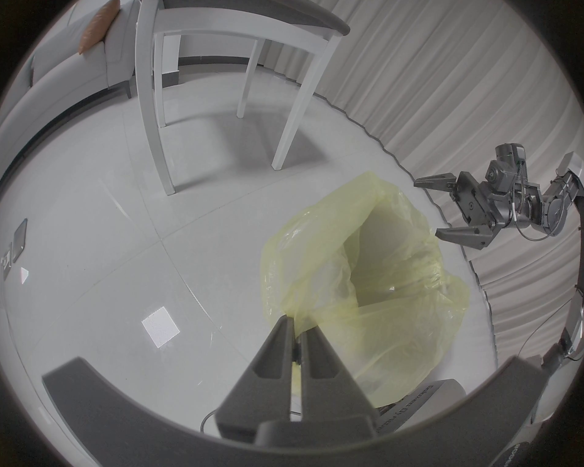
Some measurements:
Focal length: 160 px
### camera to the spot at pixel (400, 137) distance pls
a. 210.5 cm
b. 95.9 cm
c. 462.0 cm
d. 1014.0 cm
b. 95.9 cm

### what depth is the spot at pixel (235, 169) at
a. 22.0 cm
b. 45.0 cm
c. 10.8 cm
b. 45.0 cm

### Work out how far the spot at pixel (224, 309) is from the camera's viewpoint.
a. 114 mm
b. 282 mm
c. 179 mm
b. 282 mm

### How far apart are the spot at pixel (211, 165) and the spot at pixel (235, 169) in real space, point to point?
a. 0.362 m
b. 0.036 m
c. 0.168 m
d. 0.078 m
d. 0.078 m

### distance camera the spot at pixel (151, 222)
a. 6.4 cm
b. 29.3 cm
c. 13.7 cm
b. 29.3 cm

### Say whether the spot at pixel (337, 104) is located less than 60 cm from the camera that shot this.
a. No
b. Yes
a. No

